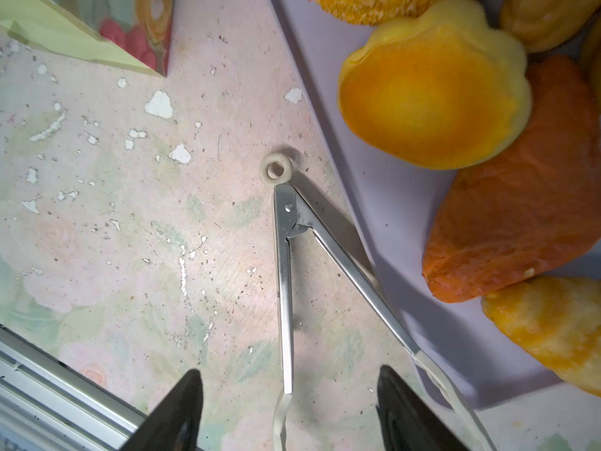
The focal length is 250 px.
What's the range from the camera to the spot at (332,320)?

about 21.1 centimeters

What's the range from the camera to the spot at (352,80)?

about 14.2 centimeters

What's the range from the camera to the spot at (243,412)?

about 23.0 centimeters

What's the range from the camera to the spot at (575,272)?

about 19.5 centimeters

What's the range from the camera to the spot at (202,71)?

about 18.2 centimeters

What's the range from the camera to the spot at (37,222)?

about 20.6 centimeters

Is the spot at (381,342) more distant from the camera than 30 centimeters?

no

